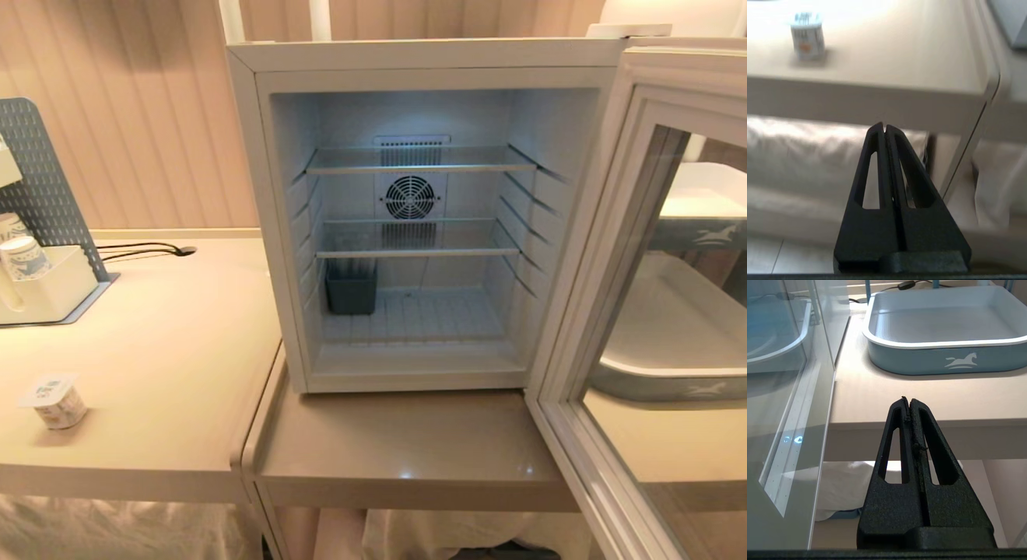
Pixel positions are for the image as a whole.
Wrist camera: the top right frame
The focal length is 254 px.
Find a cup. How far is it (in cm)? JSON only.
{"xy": [807, 36], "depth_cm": 39.7}
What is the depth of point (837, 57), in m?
0.428
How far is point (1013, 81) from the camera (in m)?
0.377
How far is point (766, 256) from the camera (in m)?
1.087
